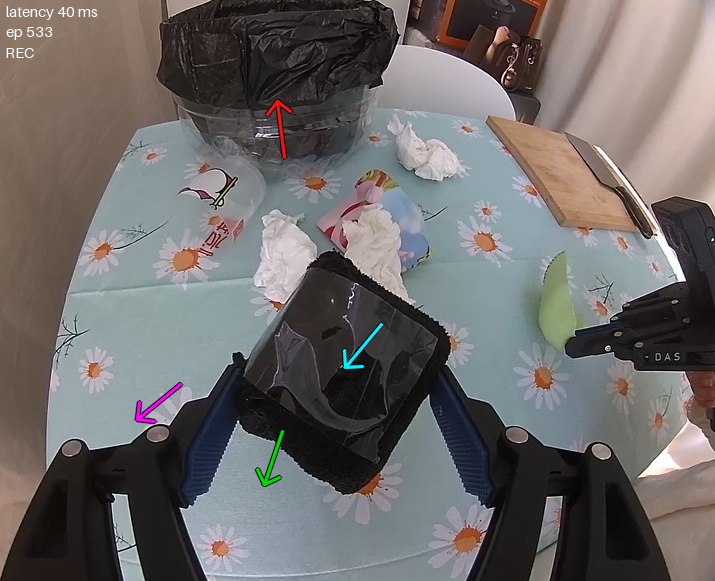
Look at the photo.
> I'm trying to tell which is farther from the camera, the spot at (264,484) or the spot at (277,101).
The spot at (277,101).
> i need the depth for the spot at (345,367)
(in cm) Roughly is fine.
Approximately 10 centimeters.
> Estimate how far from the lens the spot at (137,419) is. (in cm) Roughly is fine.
Approximately 19 centimeters.
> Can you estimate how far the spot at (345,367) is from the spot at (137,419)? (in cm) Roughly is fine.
Approximately 20 centimeters.
